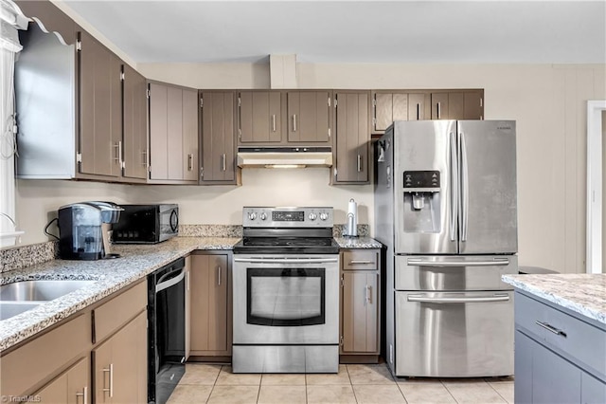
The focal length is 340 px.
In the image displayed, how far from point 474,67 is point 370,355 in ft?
9.16

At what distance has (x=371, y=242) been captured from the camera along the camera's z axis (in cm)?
281

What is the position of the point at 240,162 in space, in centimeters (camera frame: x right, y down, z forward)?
(-53, -33, 291)

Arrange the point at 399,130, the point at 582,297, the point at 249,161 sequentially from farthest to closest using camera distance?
the point at 249,161 > the point at 399,130 > the point at 582,297

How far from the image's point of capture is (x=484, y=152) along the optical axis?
243 centimetres

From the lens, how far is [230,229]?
10.8 feet

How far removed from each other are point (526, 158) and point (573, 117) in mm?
591

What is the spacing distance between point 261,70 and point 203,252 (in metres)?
1.80

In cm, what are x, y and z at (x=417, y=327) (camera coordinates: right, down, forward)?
(82, 90, 246)

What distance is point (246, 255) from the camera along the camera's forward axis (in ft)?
8.45

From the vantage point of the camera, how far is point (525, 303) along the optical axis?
1431mm

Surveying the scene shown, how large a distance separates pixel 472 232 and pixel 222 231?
2150 millimetres

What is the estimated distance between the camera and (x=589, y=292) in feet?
4.09

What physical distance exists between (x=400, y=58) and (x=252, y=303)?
2.51m

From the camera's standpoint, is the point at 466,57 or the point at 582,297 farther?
the point at 466,57

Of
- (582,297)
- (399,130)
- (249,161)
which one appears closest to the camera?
(582,297)

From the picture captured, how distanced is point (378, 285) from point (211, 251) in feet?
4.37

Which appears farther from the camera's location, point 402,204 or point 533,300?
point 402,204

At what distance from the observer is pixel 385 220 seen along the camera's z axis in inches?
106

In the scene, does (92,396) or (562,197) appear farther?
(562,197)

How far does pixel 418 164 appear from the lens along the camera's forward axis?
2436mm

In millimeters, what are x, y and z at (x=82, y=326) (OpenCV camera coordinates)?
(-825, 467, 1289)

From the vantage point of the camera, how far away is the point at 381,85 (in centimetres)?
330
